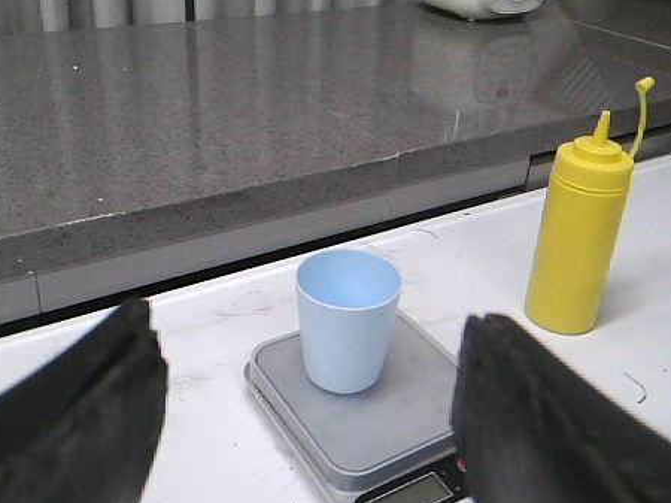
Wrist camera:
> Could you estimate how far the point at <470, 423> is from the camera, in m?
0.111 metres
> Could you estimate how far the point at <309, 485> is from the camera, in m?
0.513 metres
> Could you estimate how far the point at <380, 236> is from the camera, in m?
0.814 metres
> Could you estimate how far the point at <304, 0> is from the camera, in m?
1.355 metres
